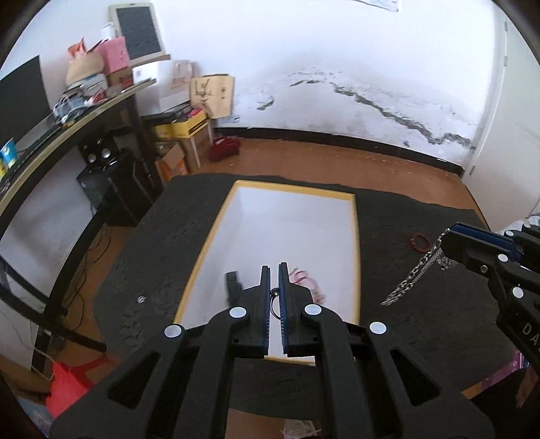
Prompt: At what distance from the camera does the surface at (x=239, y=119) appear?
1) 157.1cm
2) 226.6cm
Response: 1

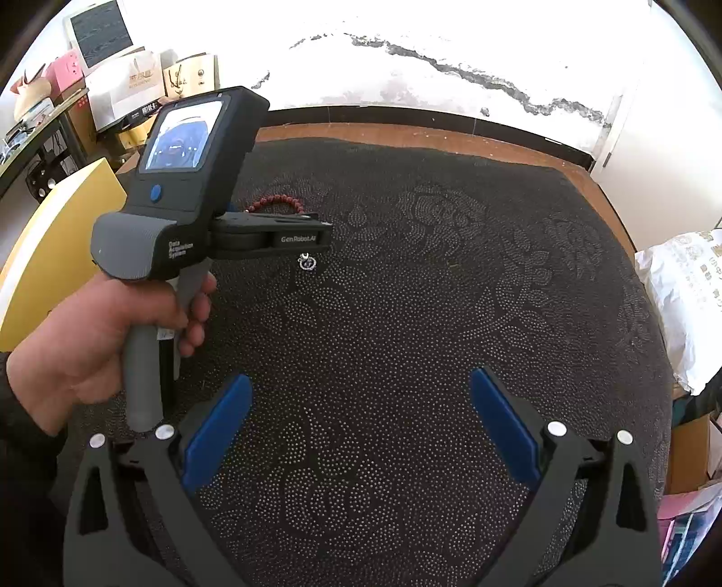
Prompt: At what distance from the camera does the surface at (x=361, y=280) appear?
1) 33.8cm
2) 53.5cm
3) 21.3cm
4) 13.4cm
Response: 3

